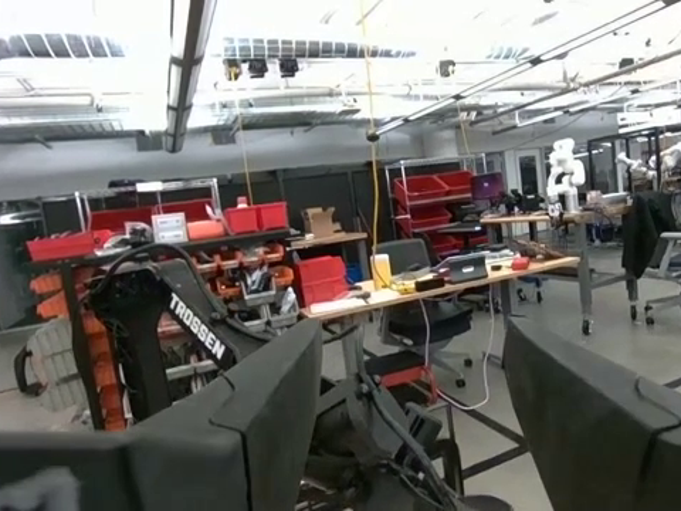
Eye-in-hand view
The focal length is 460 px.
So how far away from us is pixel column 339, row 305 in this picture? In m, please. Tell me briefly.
Approximately 2.49 m.
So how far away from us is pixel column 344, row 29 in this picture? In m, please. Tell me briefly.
Approximately 4.08 m.
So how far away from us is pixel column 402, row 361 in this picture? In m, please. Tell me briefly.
Approximately 2.87 m.
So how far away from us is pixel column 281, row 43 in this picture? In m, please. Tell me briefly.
Approximately 3.97 m.
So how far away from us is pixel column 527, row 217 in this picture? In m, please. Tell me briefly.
Approximately 3.81 m.
